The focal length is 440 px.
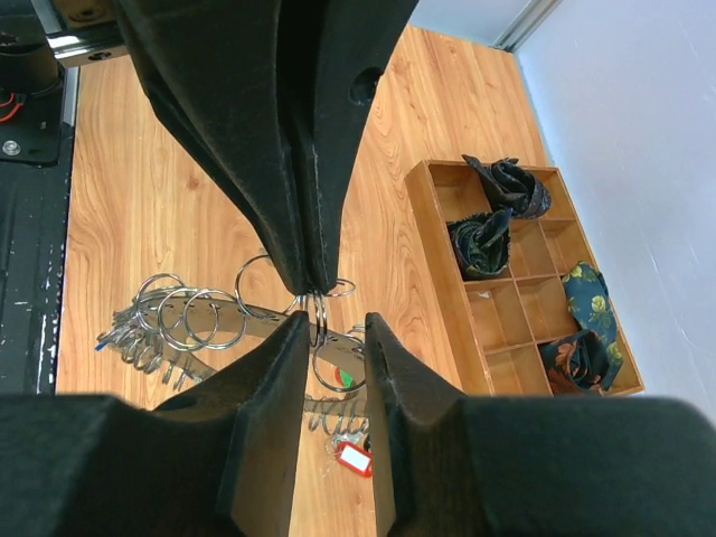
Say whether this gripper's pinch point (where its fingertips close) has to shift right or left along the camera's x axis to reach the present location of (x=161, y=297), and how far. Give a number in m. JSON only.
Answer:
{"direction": "left", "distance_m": 0.067}

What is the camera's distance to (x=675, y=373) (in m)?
0.60

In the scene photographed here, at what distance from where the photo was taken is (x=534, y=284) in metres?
0.61

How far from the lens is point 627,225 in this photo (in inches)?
26.12

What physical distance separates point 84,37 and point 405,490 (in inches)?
5.15

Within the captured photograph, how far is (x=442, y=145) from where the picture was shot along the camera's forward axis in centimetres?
66.4

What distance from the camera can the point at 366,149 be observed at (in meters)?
0.60

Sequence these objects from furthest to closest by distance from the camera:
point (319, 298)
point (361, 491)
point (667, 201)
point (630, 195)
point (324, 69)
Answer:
point (630, 195)
point (667, 201)
point (361, 491)
point (319, 298)
point (324, 69)

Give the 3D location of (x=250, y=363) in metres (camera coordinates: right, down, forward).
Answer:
(-0.023, 0.022, 0.098)

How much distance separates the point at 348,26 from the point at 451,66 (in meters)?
0.76

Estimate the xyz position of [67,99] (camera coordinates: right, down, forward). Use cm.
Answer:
(-30.4, -17.6, 45.6)

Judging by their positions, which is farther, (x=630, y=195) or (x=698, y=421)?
(x=630, y=195)

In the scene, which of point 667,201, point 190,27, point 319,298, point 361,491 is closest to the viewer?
point 190,27

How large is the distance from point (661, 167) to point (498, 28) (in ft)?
1.40

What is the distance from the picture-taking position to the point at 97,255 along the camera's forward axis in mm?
413

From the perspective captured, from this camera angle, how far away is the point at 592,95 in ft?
2.35

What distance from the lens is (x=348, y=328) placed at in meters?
0.49

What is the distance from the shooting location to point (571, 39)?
2.473 feet

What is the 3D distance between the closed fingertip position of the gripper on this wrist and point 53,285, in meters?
0.36

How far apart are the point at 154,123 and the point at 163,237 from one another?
5.48 inches

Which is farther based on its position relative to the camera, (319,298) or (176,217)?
(176,217)

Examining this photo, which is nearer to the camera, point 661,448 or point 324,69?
point 661,448

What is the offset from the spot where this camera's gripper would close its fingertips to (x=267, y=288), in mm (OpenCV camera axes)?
(-87, 5, 322)

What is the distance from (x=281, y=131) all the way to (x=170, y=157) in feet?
1.43

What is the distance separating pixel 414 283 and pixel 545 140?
434mm

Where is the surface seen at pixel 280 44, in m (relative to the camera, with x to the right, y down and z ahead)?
(-0.014, -0.041, 0.080)

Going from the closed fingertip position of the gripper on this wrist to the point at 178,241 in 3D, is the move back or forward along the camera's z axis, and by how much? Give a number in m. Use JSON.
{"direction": "forward", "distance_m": 0.300}
